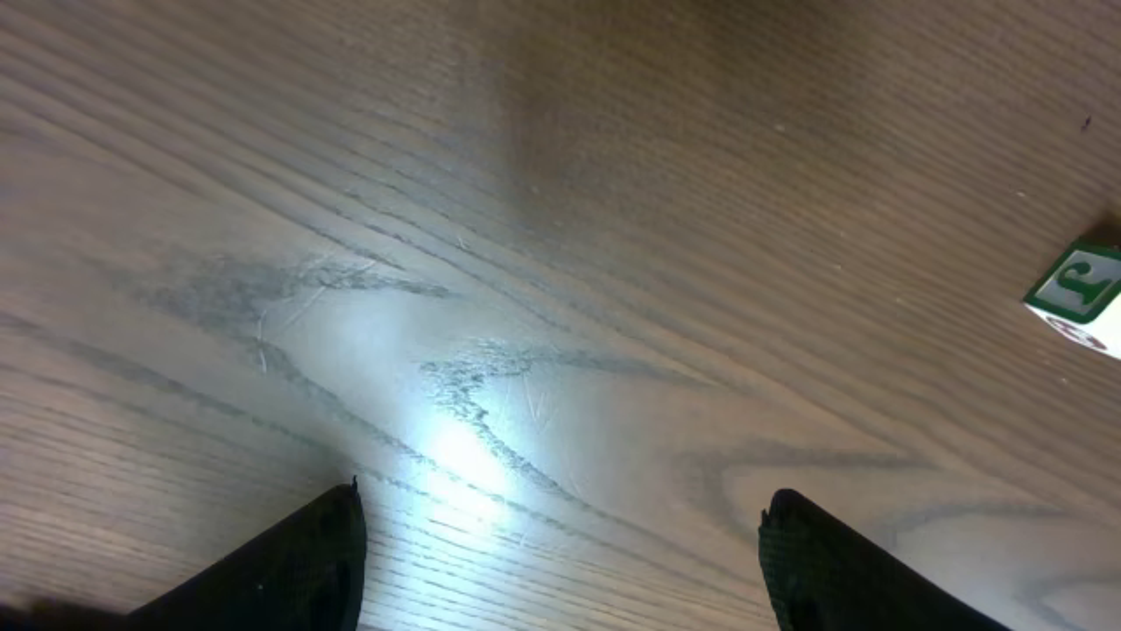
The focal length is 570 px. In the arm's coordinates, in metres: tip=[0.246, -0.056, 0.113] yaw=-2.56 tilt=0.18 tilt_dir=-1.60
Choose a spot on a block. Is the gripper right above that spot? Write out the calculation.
Block: at (1072, 297)
Going straight down, the gripper lands at: (527, 306)
Offset right in the picture ≈ 0.205 m
Offset up in the picture ≈ 0.005 m
Picture right, in the arm's axes = (cos(yaw), sin(yaw)) = (cos(-2.56), sin(-2.56)) = (-0.836, -0.549)
Picture up, in the arm's axes = (-sin(yaw), cos(yaw)) = (0.549, -0.836)
Move = offset right · picture right + offset up · picture up = 0.205 · (-0.836, -0.549) + 0.005 · (0.549, -0.836) = (-0.169, -0.117) m
New position = tip + move = (0.246, -0.056) + (-0.169, -0.117) = (0.077, -0.173) m
Length of the move = √((-0.169)² + (-0.117)²) = 0.206 m
Lined up (within 0.02 m)? 0.206 ≥ 0.02, so no
